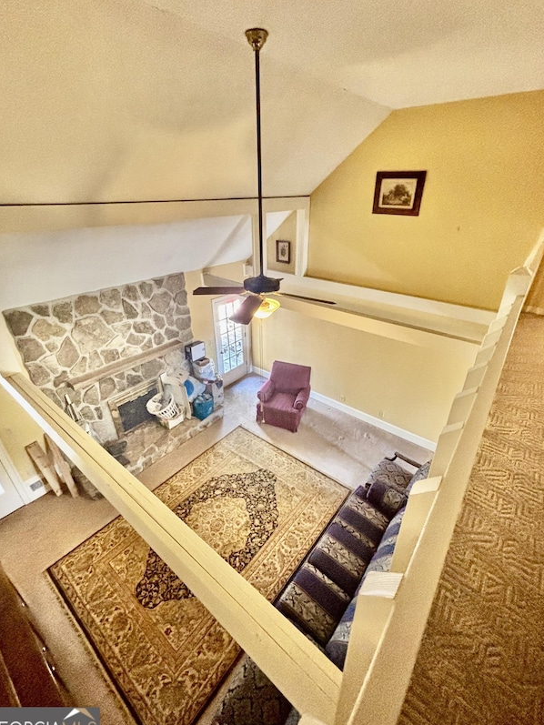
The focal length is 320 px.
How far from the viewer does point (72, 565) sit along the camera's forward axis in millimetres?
3499

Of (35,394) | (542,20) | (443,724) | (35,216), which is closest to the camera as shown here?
(443,724)

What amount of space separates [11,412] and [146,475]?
180 centimetres

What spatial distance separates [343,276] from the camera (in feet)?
14.9

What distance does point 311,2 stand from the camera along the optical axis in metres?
1.33

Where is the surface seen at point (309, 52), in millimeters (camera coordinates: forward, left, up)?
(1851, -221, 1802)

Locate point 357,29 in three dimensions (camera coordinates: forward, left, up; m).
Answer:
(1.54, -0.42, 1.62)

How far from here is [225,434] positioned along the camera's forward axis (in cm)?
531

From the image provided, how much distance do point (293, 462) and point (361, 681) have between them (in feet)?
14.0

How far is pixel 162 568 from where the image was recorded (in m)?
3.50

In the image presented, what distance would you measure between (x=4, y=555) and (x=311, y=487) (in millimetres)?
3571

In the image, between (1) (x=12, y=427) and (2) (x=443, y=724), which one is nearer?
(2) (x=443, y=724)

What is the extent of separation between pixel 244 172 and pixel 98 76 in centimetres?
170

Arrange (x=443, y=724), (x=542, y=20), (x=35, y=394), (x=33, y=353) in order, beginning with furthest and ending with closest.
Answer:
(x=33, y=353), (x=35, y=394), (x=542, y=20), (x=443, y=724)

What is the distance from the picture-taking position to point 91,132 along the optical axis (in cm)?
200

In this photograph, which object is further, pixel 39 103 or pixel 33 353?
pixel 33 353

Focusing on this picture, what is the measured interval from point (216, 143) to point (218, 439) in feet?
13.1

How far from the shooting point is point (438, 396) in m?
4.61

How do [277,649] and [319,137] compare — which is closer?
[277,649]

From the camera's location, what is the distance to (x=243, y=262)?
18.6 feet

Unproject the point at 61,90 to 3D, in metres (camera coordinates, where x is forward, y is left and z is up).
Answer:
(1.69, 1.10, 1.43)

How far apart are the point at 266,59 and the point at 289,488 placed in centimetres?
431

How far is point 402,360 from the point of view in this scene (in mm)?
4771
